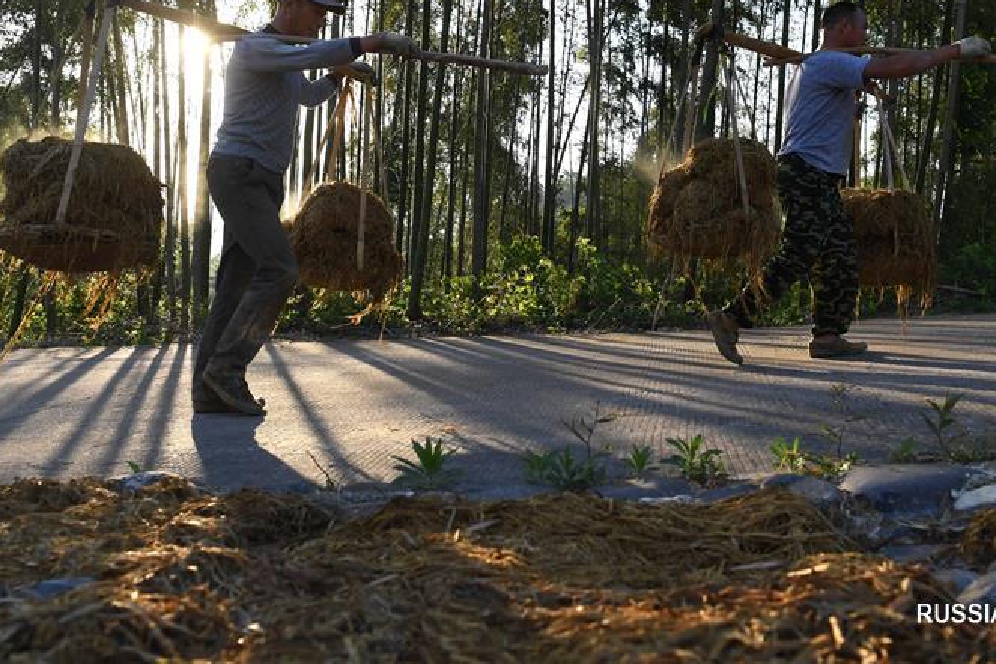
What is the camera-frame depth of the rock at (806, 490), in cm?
284.8
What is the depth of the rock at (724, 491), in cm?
292.8
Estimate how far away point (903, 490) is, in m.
2.85
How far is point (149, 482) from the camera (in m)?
3.22
